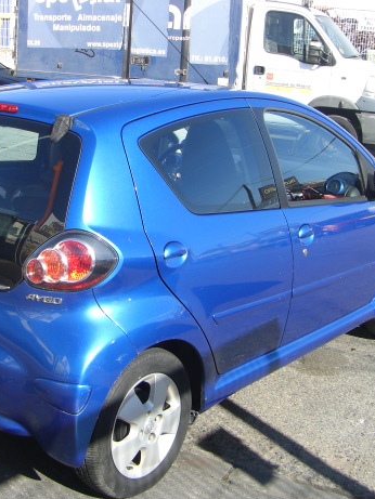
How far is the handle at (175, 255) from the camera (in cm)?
272.5
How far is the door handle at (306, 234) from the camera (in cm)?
344.1
